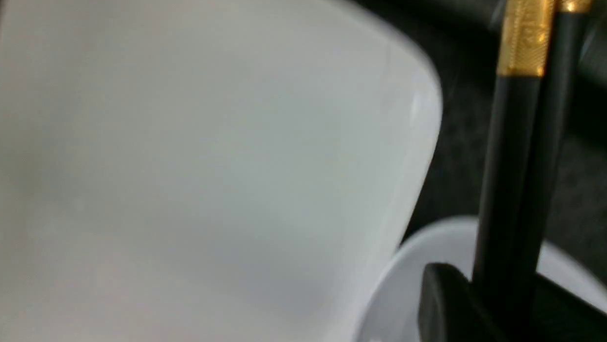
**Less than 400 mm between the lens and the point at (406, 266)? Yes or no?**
Yes.

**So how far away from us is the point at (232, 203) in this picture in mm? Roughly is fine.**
I'd say 253 mm.

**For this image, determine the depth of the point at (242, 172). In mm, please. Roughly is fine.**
Its depth is about 251 mm.

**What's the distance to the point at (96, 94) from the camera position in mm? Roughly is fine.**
251 mm.

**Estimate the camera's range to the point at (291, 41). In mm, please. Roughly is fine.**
Somewhere near 225 mm.

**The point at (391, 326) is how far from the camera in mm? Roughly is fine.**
The depth is 242 mm.

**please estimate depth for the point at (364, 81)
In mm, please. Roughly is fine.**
It's about 221 mm away.

